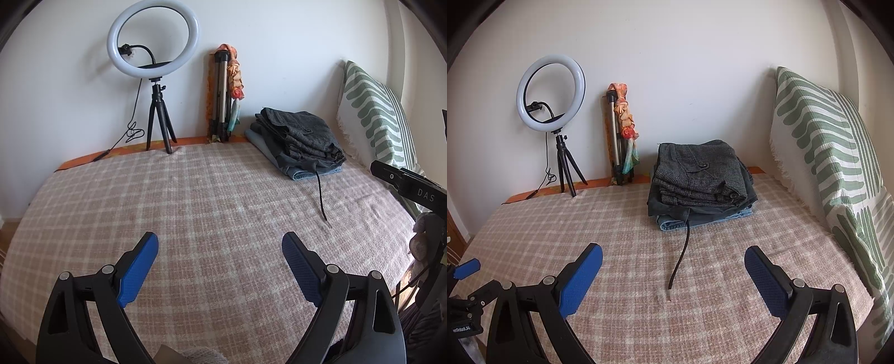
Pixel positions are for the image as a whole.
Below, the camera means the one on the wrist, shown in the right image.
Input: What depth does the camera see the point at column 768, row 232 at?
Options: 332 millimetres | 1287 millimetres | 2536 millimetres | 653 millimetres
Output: 332 millimetres
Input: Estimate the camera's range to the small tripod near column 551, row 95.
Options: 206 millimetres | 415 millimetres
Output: 415 millimetres
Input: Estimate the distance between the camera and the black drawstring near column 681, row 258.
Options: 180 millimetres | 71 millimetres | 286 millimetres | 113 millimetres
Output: 286 millimetres
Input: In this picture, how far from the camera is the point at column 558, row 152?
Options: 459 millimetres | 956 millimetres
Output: 459 millimetres
